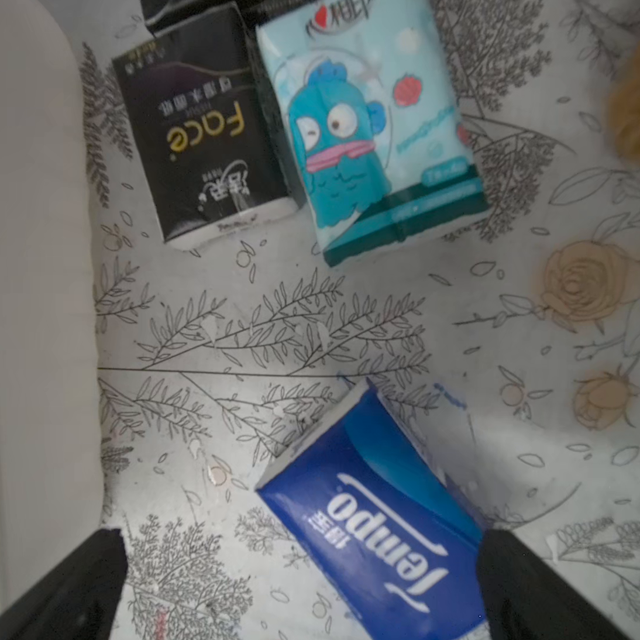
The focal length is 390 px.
the dark blue tempo packet distance from lens (inches) = 5.0
the dark blue tempo packet width, estimated (inches) = 1.9
